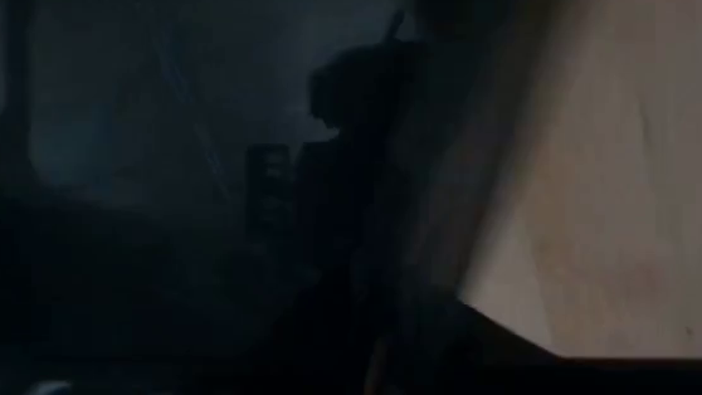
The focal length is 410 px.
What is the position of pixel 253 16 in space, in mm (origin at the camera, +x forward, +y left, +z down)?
(157, 38, -69)

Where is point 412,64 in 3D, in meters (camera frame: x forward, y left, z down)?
(0.156, -0.023, -0.050)

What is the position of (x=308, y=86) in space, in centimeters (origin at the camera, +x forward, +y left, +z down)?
(16.0, 1.7, -4.3)

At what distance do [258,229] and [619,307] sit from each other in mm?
162

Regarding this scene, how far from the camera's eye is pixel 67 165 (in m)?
0.165

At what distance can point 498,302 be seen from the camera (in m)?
0.186

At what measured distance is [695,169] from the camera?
6.58 inches

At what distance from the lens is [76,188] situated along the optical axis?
0.167 meters

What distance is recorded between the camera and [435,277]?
17.7 centimetres

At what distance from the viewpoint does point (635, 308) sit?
0.181 m

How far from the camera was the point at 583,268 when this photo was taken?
18.0cm

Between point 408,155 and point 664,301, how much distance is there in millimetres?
131

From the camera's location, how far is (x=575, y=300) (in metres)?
0.183

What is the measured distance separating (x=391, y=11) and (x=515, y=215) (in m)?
0.096

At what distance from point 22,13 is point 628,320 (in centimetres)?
28.4

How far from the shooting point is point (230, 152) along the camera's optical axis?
166 millimetres

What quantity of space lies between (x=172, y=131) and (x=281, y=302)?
0.085 metres

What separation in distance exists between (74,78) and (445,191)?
15.6 centimetres
